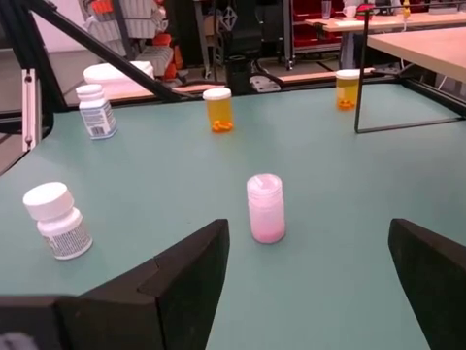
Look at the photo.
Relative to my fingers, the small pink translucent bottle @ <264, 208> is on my left.
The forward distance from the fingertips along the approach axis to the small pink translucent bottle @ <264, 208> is 16 centimeters.
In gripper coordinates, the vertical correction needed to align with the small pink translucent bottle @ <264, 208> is 7 centimeters down.
